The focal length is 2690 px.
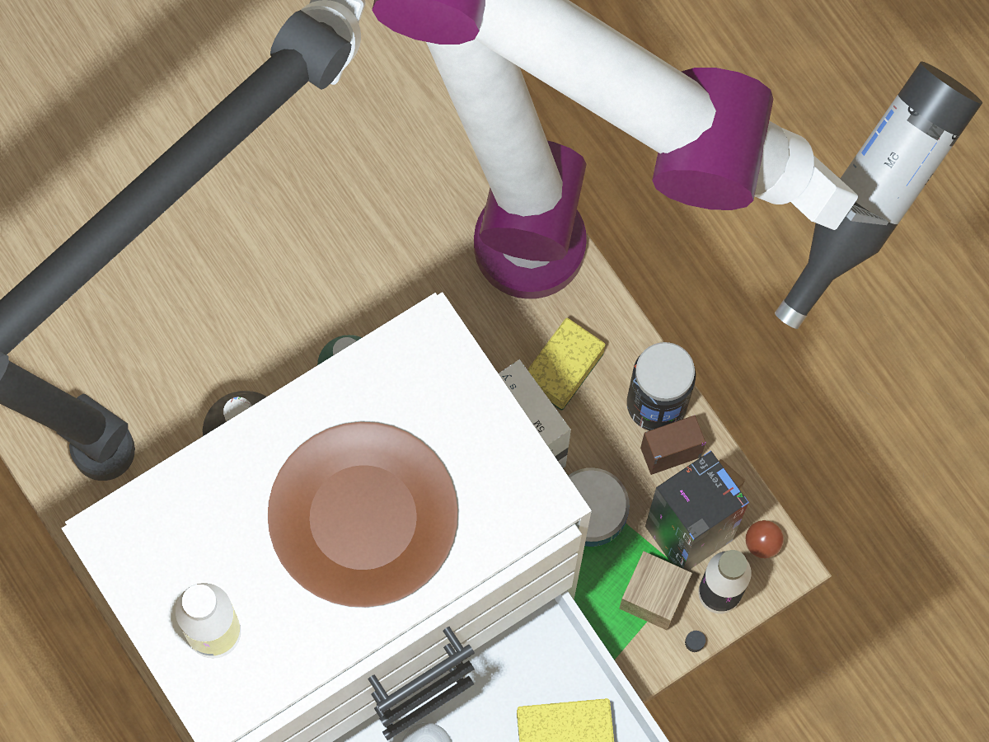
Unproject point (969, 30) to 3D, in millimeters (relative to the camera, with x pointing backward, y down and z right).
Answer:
(-4208, -531, 742)

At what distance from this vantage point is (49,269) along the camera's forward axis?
2.489 m

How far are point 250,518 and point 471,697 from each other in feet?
1.411

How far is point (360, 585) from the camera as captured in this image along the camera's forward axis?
2544mm

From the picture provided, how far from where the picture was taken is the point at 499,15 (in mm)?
2444

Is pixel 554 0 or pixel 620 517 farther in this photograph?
pixel 620 517

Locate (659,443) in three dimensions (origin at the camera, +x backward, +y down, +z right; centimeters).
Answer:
(-300.2, 8.1, 18.4)

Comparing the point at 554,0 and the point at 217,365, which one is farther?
the point at 217,365

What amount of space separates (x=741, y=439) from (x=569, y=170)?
1.149 meters

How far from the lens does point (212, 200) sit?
3.151m

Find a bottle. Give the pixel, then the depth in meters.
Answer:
[885, 180], 2.736 meters

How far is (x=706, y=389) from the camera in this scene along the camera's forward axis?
404.2cm

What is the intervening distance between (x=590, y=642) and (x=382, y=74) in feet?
2.494

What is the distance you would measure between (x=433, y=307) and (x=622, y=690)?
1.620 ft

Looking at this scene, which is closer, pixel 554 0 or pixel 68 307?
pixel 554 0

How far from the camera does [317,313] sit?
3.114 meters

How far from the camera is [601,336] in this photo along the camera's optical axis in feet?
10.203

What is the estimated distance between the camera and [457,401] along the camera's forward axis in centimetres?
260.7
